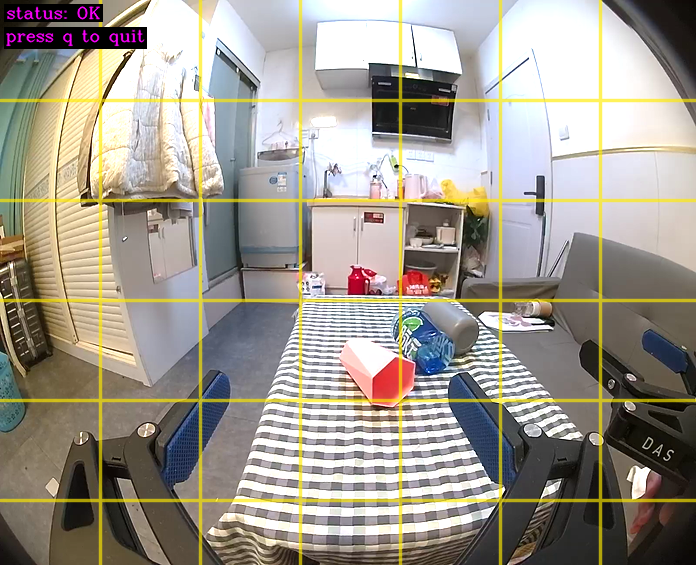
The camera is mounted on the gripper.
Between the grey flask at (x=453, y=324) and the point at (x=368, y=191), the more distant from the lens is the point at (x=368, y=191).
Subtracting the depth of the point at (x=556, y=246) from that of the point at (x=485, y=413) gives -106.2 cm.
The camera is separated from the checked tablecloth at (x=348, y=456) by 23.3 cm.
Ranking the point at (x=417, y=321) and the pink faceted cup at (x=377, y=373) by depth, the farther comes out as the point at (x=417, y=321).
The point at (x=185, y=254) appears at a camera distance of 131.1 cm.
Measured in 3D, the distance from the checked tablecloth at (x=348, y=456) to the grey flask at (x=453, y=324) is 26.8 cm.
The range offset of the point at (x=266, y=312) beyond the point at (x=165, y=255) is 81.3 cm.
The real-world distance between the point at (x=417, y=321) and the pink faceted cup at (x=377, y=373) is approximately 13.9 cm.
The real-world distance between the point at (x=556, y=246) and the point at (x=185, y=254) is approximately 211.7 cm.
